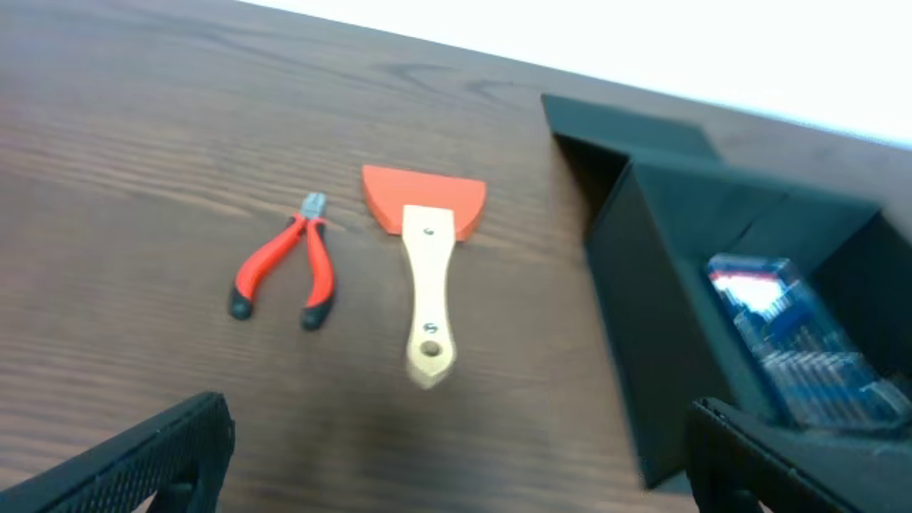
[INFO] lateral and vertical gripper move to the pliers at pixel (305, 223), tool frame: Left by 10 cm and down by 4 cm
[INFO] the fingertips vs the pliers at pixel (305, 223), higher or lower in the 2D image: Lower
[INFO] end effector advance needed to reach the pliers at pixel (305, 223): 21 cm
